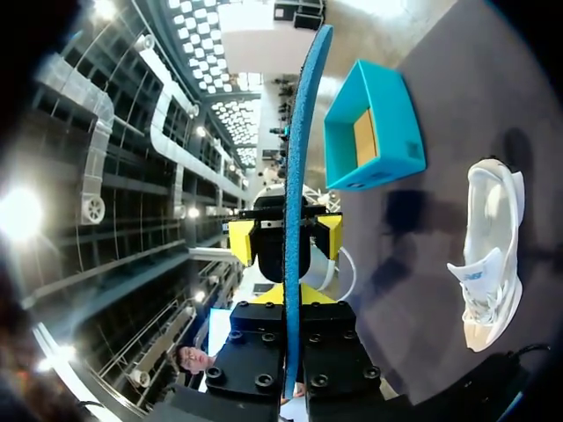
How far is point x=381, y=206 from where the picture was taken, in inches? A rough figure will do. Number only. 22
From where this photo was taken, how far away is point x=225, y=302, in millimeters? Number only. 7357
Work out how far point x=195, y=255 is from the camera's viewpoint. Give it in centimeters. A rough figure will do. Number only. 647
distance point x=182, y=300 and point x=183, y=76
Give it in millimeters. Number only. 8480
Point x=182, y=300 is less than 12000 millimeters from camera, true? yes
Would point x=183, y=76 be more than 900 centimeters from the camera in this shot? no
